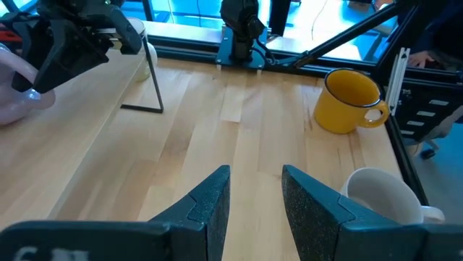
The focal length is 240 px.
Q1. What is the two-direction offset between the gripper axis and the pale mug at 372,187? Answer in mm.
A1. Right by 210 millimeters, down by 152 millimeters

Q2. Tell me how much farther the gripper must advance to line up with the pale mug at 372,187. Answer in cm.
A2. 22.2 centimeters

